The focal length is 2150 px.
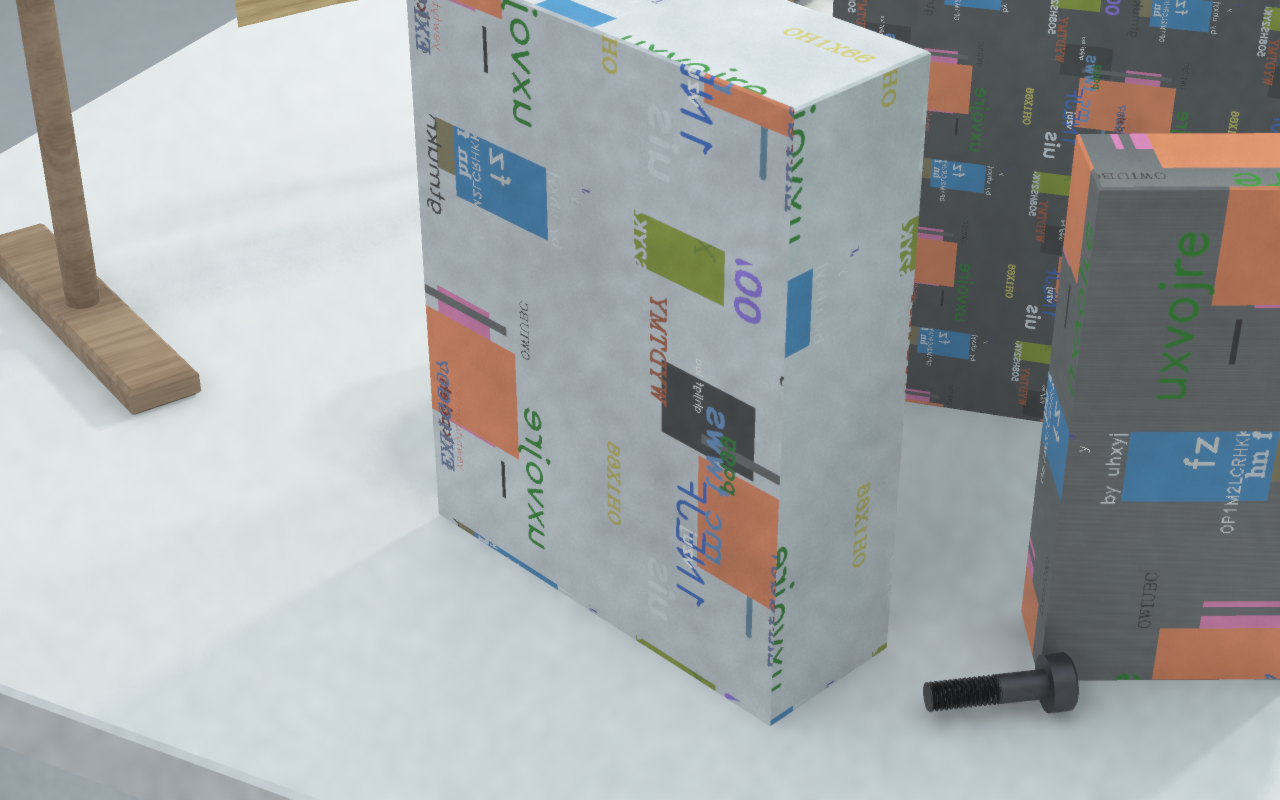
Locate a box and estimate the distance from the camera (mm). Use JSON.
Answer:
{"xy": [676, 316], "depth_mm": 645}

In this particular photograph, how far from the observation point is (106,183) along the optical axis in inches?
40.37

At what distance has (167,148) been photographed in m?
1.058

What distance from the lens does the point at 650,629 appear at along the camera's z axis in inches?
28.25

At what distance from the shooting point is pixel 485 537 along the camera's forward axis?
77.2 centimetres

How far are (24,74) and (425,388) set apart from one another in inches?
98.30

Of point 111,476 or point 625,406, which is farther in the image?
point 111,476

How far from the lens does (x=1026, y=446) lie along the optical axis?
829 millimetres

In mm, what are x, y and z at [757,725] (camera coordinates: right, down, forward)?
(38, 105, 690)

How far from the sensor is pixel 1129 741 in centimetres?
68.3

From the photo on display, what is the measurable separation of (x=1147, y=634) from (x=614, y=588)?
176 mm

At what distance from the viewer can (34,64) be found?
2.756 ft

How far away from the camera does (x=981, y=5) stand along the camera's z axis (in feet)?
2.502

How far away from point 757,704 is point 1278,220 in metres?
0.221

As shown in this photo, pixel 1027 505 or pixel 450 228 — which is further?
pixel 1027 505

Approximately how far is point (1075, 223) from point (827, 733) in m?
0.180

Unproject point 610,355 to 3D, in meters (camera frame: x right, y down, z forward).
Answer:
(-0.009, -0.014, 0.676)

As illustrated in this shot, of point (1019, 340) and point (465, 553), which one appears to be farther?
point (1019, 340)
